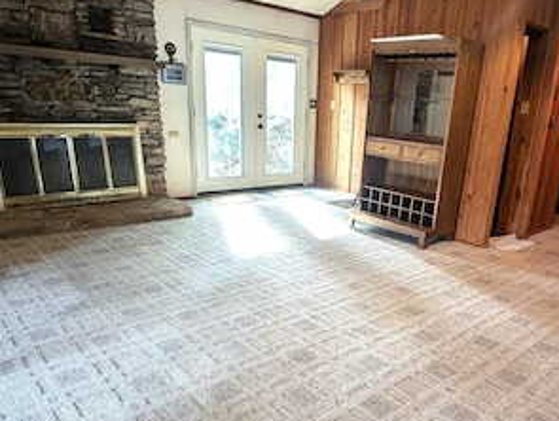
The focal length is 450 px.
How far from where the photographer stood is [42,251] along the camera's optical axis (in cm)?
387

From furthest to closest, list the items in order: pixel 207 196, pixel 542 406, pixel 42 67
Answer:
pixel 207 196, pixel 42 67, pixel 542 406

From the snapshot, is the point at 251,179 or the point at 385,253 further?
the point at 251,179

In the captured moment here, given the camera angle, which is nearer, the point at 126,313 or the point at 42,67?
the point at 126,313

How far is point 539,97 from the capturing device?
4.09 m

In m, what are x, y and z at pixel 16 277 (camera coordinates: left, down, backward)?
(1.76, 0.50, -3.32)

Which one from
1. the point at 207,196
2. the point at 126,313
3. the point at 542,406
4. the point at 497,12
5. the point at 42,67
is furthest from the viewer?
the point at 207,196

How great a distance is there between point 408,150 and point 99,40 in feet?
10.6

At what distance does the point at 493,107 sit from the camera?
3.91 m

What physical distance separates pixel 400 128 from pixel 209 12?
2661 mm

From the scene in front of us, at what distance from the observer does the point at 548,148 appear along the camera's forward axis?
171 inches

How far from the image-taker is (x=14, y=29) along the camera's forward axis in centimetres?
456

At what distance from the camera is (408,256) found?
3.78 metres

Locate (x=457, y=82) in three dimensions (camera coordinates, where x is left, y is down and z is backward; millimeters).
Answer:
(-1586, -1084, -3859)

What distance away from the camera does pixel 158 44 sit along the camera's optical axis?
539 cm

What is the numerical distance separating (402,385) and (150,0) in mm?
4710

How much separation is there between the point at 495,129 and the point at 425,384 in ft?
9.05

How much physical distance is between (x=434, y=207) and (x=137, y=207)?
299cm

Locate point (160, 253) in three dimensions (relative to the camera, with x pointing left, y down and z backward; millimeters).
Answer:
(934, 385, -3843)

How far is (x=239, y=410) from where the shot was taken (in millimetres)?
1863

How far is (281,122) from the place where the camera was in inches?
254

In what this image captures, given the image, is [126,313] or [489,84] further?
[489,84]

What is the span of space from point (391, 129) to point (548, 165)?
1.68 metres
